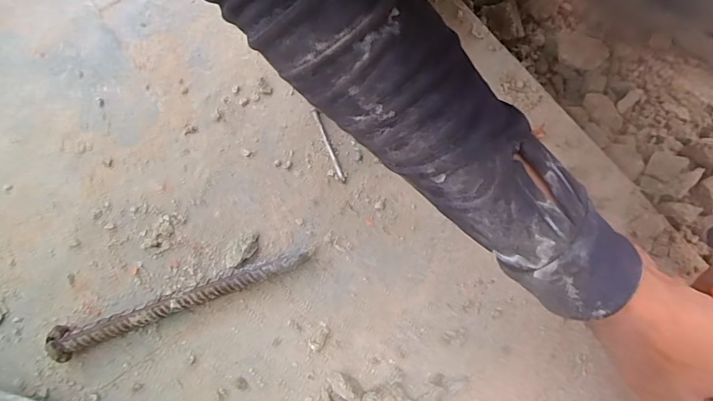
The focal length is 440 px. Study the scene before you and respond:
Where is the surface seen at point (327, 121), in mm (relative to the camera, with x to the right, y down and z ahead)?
(-26, -70, 389)

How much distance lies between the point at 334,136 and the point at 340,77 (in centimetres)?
19.7

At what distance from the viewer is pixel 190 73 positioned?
405 mm

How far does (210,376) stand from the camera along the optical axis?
0.332m

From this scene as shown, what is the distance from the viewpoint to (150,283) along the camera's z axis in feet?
1.146

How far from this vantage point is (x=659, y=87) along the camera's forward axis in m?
0.444

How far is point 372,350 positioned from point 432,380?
0.050 meters

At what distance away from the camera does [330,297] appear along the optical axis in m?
0.348

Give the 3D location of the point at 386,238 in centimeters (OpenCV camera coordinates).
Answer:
(2.5, 3.2, 36.2)

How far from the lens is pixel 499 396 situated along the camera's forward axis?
331mm

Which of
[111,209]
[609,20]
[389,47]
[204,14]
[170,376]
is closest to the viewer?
[389,47]

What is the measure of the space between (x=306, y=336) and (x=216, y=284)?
0.080m

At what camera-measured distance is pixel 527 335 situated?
13.54 inches

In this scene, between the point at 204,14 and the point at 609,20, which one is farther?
the point at 609,20

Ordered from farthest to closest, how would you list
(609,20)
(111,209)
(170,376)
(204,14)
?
(609,20)
(204,14)
(111,209)
(170,376)

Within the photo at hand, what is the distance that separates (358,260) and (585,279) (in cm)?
19.0

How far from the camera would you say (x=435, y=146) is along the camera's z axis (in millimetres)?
197

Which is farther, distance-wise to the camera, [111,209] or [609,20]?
[609,20]

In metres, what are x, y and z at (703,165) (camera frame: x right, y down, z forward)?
(0.299, -0.030, 0.377)

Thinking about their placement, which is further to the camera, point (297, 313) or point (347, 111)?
point (297, 313)

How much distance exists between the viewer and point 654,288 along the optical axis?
0.205 metres

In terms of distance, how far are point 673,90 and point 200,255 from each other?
0.484 meters

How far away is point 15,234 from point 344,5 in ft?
1.132
